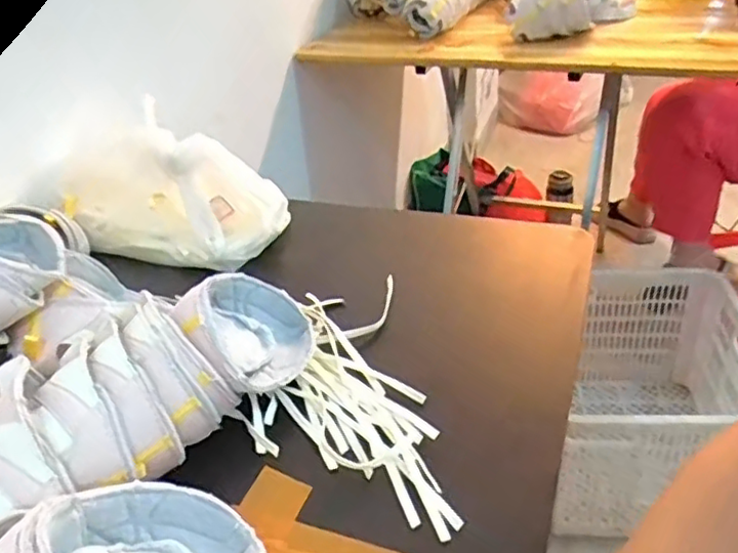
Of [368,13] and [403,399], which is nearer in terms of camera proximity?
[403,399]

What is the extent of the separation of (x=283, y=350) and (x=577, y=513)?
93.3 centimetres

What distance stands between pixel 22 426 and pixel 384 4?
120.6 cm

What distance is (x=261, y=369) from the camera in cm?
52.8

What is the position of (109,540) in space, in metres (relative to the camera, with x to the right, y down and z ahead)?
(-0.150, 0.152, 0.381)

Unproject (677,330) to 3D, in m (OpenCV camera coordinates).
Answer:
(0.675, 0.118, 1.445)

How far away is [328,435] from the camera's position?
1.623 ft

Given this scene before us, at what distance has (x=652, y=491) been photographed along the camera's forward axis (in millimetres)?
1260

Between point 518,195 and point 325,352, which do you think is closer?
point 325,352

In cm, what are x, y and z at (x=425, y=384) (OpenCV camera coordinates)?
(4.5, 8.6, 52.6)

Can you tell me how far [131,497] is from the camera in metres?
0.391

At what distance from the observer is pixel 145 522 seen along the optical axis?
1.286 feet

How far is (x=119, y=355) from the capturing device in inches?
17.27

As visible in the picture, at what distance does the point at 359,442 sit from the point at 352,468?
0.025 m

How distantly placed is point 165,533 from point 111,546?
31 mm

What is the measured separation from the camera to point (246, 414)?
1.667 ft

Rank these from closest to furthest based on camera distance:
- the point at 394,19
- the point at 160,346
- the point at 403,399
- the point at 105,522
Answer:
the point at 105,522 → the point at 160,346 → the point at 403,399 → the point at 394,19

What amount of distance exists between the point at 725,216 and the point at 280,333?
1.769 meters

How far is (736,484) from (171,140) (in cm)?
65.0

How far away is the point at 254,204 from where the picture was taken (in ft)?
2.346

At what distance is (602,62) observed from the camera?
1099 millimetres

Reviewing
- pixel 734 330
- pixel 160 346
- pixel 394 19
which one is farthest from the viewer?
pixel 394 19

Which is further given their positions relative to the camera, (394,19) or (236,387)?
(394,19)
